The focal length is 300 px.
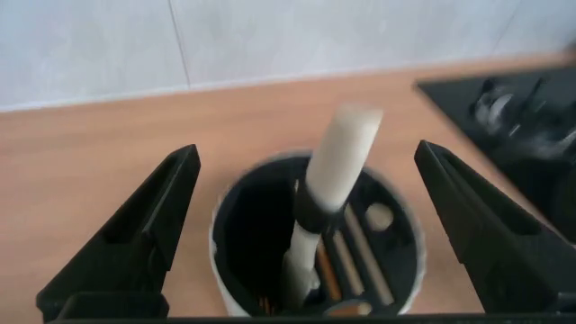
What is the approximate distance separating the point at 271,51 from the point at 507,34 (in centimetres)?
61.3

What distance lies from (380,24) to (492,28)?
319 mm

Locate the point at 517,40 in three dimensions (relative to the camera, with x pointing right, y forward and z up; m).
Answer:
(0.605, 0.755, 0.326)

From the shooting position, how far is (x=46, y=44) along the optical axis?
0.482 metres

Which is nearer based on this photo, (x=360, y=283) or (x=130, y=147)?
(x=360, y=283)

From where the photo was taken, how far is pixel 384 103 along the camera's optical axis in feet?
1.984

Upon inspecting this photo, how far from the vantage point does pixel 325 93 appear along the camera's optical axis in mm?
617

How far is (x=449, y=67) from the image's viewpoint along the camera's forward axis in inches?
28.84

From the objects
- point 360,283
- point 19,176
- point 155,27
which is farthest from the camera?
point 155,27

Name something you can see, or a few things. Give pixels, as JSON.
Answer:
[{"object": "utensil", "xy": [339, 162]}, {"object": "holder", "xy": [218, 236]}]

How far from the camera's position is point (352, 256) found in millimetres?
173

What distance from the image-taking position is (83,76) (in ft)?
1.753

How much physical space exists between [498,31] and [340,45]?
1.390ft

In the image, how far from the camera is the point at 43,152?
0.453 meters

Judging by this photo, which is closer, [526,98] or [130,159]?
[130,159]

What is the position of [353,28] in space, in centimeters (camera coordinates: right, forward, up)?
(13.9, 60.6, 28.3)

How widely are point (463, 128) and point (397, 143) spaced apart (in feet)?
0.496

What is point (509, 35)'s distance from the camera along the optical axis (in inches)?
28.99
